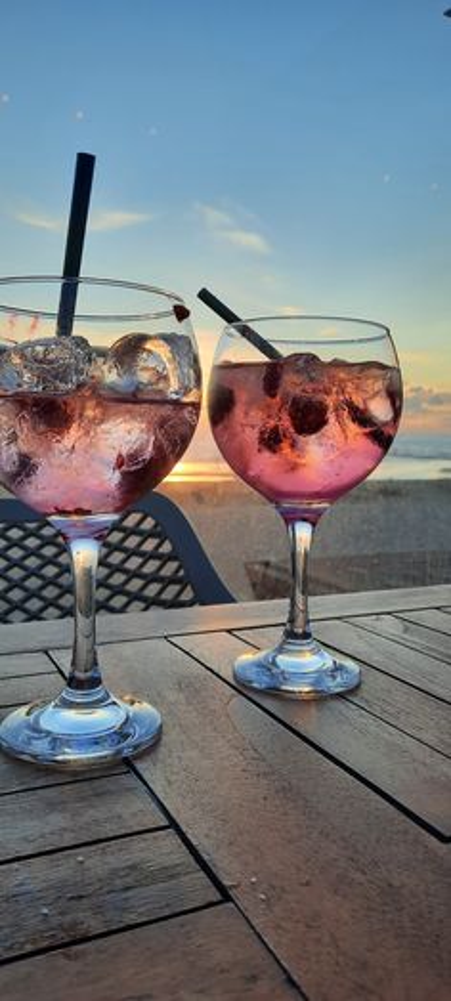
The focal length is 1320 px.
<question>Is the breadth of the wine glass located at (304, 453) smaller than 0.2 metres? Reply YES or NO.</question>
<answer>YES.</answer>
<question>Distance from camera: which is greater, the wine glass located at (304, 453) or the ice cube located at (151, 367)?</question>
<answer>The wine glass.</answer>
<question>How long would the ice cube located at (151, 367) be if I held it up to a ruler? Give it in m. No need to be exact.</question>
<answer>0.04 metres.</answer>
